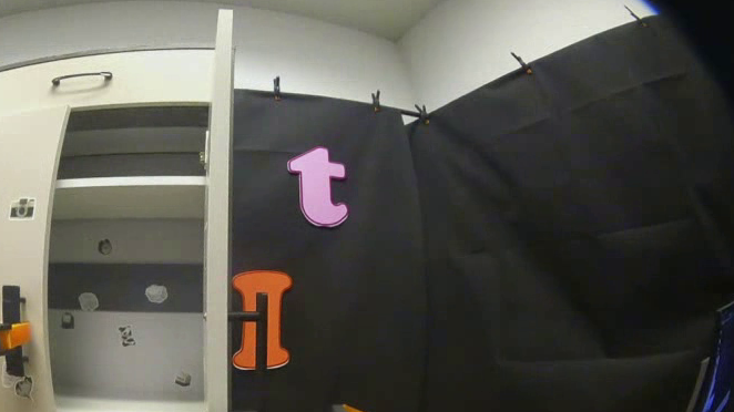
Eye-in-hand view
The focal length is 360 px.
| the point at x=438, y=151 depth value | 106 cm |
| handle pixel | x=83, y=78 |
